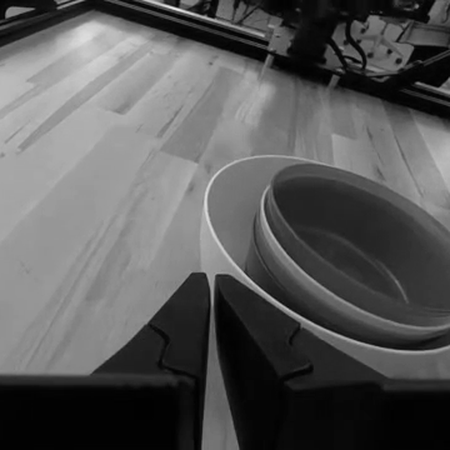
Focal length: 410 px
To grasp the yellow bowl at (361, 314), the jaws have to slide right.
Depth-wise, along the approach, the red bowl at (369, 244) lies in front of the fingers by 154 millimeters.
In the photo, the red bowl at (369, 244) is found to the right of the gripper.
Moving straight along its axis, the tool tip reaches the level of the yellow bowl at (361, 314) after 60 millimeters.
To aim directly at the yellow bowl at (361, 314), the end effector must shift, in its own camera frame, down.
